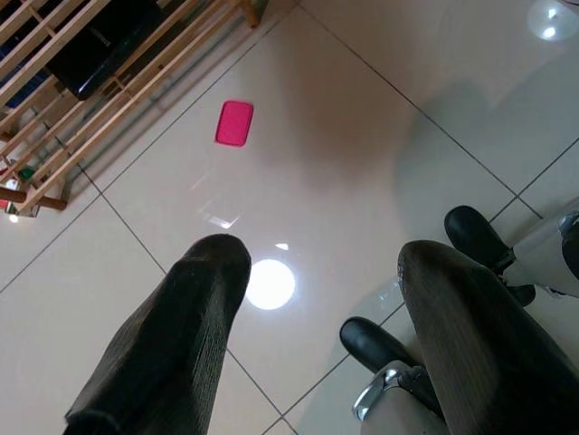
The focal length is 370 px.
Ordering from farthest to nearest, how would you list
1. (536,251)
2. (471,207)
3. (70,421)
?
(471,207) → (536,251) → (70,421)

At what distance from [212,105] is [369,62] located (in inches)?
13.08

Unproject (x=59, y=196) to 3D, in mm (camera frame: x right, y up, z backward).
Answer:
(-498, 50, -785)

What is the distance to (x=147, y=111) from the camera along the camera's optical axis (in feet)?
2.56

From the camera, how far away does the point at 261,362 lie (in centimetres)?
68.3

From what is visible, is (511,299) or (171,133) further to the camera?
(171,133)

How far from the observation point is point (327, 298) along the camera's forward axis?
2.223ft

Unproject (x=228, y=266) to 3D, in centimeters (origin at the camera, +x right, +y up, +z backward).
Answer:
(-1.4, -1.1, -8.4)

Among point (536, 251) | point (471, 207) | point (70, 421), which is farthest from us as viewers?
point (471, 207)

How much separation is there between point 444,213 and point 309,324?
0.32 metres

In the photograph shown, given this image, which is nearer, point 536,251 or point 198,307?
point 198,307

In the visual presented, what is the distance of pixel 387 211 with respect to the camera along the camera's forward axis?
0.68 metres

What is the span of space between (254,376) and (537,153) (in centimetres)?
66.0

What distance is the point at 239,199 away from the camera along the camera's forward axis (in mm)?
728

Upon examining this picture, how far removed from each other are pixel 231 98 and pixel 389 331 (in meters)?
0.55

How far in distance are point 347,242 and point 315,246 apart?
61 millimetres

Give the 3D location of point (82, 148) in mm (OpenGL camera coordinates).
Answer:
(-411, 141, -722)

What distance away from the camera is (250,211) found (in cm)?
72.2

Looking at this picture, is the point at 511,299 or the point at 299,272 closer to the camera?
the point at 511,299

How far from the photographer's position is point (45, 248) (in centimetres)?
79.2

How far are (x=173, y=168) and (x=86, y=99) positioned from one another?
19.6cm

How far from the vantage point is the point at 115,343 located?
62 mm

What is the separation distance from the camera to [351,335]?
0.64 meters
